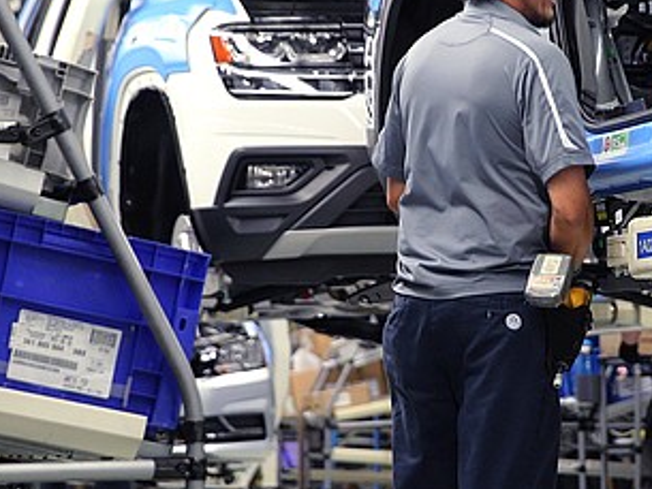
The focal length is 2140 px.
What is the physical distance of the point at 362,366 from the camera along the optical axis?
16.1 meters

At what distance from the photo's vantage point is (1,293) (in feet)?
12.6

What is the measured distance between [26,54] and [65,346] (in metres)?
0.54

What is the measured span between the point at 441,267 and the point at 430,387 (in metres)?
0.28

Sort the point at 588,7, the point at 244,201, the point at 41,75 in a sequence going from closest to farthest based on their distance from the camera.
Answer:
1. the point at 41,75
2. the point at 588,7
3. the point at 244,201

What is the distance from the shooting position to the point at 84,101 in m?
4.15

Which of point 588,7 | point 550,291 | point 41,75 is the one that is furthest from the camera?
point 588,7

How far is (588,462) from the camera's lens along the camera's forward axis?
11.2m

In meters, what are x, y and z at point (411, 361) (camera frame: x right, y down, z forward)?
(0.20, 0.27, 4.92)

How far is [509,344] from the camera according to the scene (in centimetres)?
473

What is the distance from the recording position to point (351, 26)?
27.3ft

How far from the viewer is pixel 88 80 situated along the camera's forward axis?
4143 mm

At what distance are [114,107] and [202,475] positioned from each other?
17.0 ft

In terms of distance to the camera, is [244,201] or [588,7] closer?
[588,7]

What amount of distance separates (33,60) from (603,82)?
86.2 inches

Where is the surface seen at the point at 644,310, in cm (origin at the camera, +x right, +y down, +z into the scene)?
(117, 25, 783)

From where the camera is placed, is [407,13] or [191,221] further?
[191,221]

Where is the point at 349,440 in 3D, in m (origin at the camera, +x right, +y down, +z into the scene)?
(0.18, 1.51, 16.53)

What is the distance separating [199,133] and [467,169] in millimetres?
3217

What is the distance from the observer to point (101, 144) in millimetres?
9227

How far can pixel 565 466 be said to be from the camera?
11.2m

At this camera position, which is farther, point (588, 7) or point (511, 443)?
point (588, 7)

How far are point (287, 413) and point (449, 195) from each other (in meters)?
11.4
